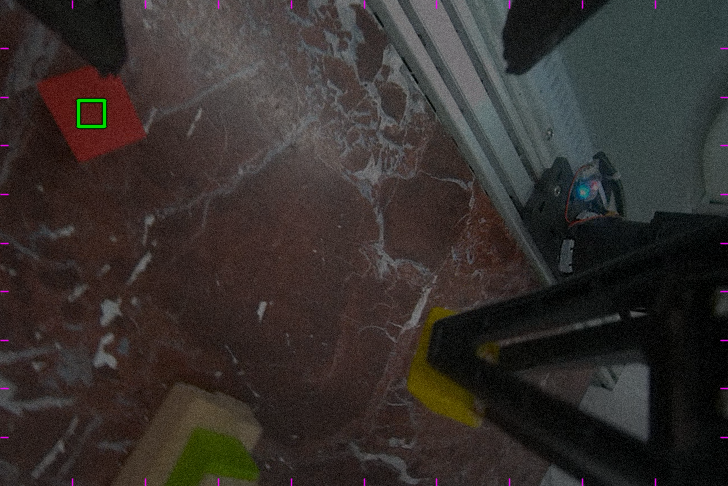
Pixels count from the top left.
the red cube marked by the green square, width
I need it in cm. About 3cm, judging by the image.
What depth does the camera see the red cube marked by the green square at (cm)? Roughly 16cm.
